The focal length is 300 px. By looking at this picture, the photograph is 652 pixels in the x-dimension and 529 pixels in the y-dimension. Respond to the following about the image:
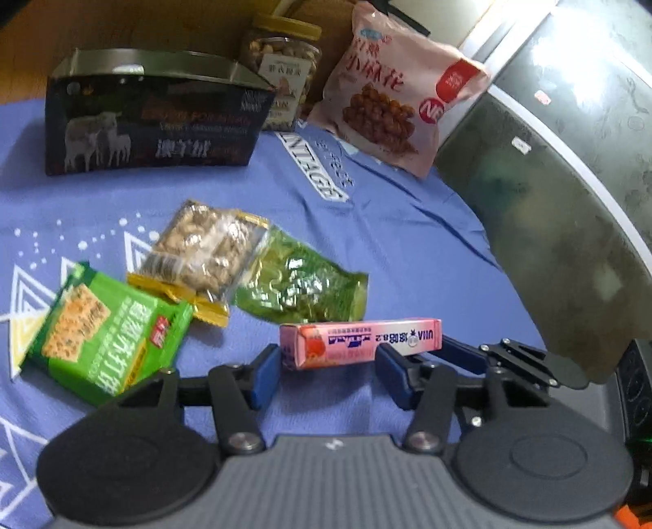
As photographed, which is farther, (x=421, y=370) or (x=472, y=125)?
(x=472, y=125)

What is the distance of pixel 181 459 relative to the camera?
50mm

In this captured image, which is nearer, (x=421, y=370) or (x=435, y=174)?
(x=421, y=370)

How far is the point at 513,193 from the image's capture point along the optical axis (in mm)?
496

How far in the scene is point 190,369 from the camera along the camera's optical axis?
0.138 metres

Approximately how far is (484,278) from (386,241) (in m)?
0.182

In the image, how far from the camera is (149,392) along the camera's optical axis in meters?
0.077

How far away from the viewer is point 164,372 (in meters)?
0.086

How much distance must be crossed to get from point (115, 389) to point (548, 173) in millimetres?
642

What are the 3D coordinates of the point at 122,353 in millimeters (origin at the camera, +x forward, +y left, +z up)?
(106, 92, -32)

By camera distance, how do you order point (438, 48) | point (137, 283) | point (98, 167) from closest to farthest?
point (137, 283)
point (98, 167)
point (438, 48)

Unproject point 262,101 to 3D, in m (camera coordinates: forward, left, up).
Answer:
(0.228, 0.063, 0.156)

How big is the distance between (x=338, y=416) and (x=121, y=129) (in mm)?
253

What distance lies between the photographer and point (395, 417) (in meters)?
0.181

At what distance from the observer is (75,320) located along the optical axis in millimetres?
100

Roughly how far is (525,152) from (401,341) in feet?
1.705

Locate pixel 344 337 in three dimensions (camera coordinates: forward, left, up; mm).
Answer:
(147, -6, -29)

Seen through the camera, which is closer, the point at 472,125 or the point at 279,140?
the point at 279,140

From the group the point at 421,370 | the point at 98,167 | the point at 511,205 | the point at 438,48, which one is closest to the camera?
the point at 421,370

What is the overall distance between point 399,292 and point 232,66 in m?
0.317

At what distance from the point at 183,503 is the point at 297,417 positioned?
0.387 feet

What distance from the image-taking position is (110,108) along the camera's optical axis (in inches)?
5.84

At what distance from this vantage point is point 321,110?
0.434 meters
